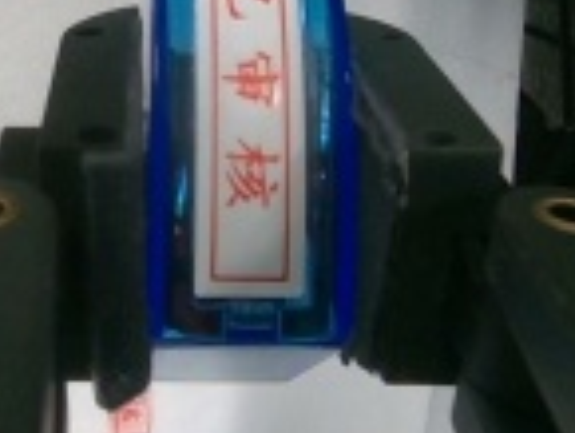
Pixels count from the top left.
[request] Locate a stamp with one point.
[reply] x=251, y=125
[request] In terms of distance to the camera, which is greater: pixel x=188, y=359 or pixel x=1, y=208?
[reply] pixel x=188, y=359
